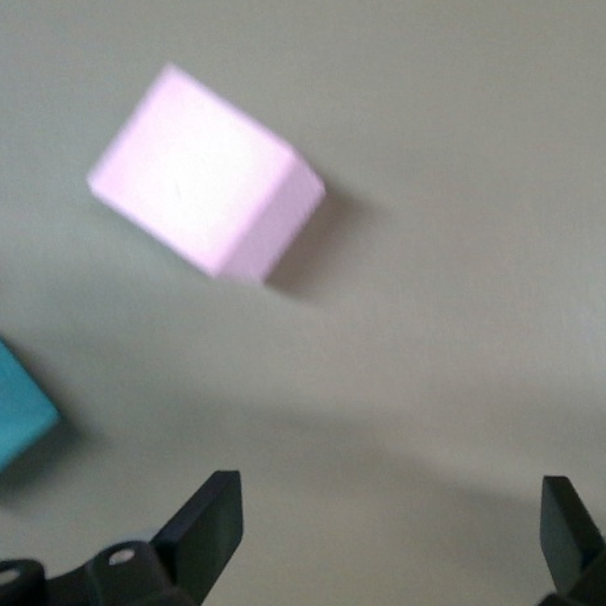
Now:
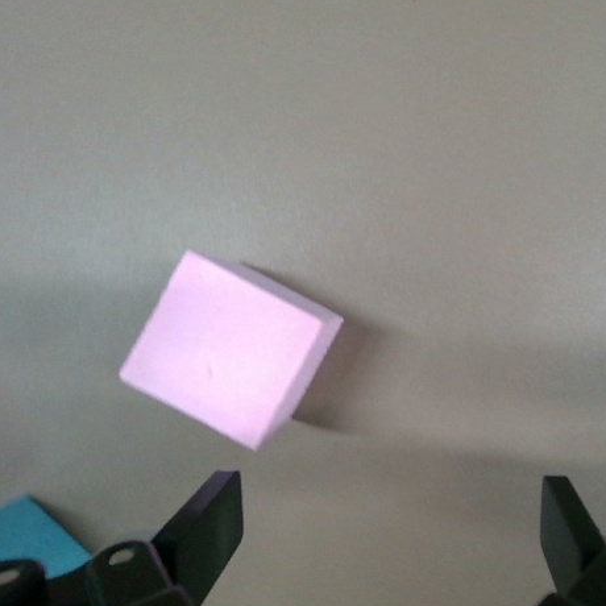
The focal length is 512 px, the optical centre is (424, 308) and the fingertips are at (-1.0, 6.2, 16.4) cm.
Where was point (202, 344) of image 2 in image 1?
[173, 163]
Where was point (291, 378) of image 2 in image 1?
[258, 207]
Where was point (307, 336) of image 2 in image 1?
[279, 167]
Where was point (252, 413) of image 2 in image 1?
[215, 237]
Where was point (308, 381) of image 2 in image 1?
[283, 243]
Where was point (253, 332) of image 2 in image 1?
[225, 156]
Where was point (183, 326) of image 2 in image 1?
[156, 140]
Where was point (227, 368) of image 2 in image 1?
[195, 189]
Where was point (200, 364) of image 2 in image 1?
[169, 181]
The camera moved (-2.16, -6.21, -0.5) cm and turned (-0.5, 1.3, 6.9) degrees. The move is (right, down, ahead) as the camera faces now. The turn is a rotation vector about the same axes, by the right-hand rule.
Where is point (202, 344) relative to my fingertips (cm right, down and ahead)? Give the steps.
In image 1: (173, 163)
Lens distortion: small
With the camera's turn undone = (173, 163) rotated by (0.5, -1.3, -6.9) degrees = (142, 189)
Shift in y = 189 - 344 = -155 px
Pixels from centre = 189 - 308 = -119 px
Depth = (focal length * move down - pixels from centre * move ahead) / shift = (512 * (-6.21) - (-119) * (-0.5)) / (-155) = (-3179.52 - 59.5) / (-155) = -3239.02 / (-155) = 20.9 cm
Right of the camera = (x - centre x) * depth / focal length = (202 - 424) * 20.9 / 512 = -9.1 cm
Down from the camera = (y - centre y) * depth / focal length = (344 - 308) * 20.9 / 512 = 1.5 cm
From the fingertips = (right, down, depth) - fingertips = (-9.1, 1.5, 20.9) - (-1.0, 6.2, 16.4) = (-8.1, -4.7, 4.5) cm
Would closing now pinch that exact spot? no
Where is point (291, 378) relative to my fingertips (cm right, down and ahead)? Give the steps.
In image 1: (258, 207)
Lens distortion: small
With the camera's turn undone = (258, 207) rotated by (0.5, -1.3, -6.9) degrees = (233, 223)
Shift in y = 223 - 378 = -155 px
Pixels from centre = 223 - 308 = -85 px
Depth = (focal length * move down - pixels from centre * move ahead) / shift = (512 * (-6.21) - (-85) * (-0.5)) / (-155) = (-3179.52 - 42.5) / (-155) = -3222.02 / (-155) = 20.8 cm
Right of the camera = (x - centre x) * depth / focal length = (291 - 424) * 20.8 / 512 = -5.4 cm
Down from the camera = (y - centre y) * depth / focal length = (378 - 308) * 20.8 / 512 = 2.8 cm
From the fingertips = (right, down, depth) - fingertips = (-5.4, 2.8, 20.8) - (-1.0, 6.2, 16.4) = (-4.4, -3.4, 4.4) cm
Would closing now pinch that exact spot? no
